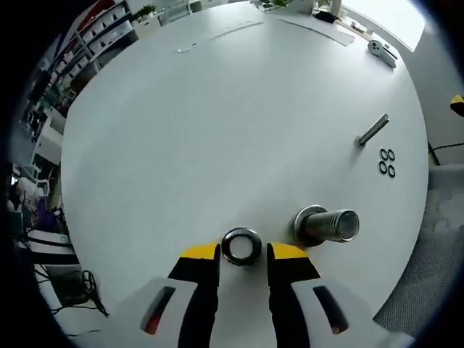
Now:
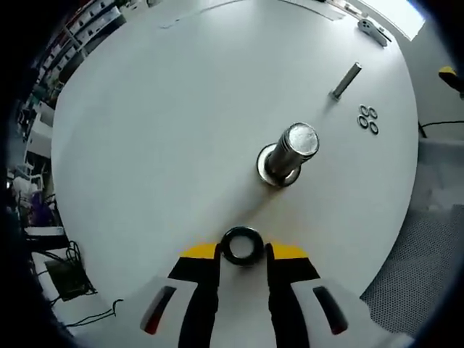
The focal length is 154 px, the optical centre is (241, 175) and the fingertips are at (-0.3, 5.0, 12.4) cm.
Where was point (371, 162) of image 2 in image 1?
[387, 204]
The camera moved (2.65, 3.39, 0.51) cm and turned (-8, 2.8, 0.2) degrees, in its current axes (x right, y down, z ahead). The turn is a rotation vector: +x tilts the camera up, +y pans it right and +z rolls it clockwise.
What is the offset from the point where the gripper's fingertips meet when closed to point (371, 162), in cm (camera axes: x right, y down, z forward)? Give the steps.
In image 1: (387, 204)
Lens distortion: too large to triangulate
Estimated depth ≈ 13.2 cm
Right of the camera ≈ 15.4 cm
Down from the camera ≈ -1.5 cm
Offset = (right, down, depth) - fingertips = (15.4, -1.5, 13.2) - (-0.3, 5.0, 12.4) = (15.7, -6.5, 0.8) cm
If I closed now, would that point be between the fingertips? no
